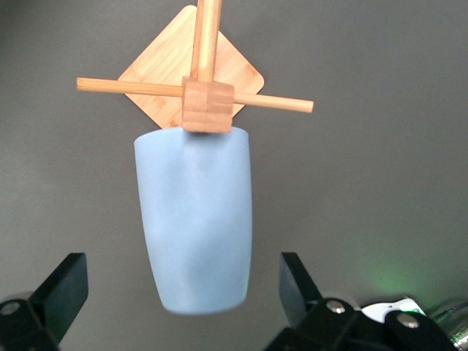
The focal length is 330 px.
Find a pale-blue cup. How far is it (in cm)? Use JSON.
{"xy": [193, 174], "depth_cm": 19.1}
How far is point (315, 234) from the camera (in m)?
0.562
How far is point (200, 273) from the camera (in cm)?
18.8
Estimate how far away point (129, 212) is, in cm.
53.7
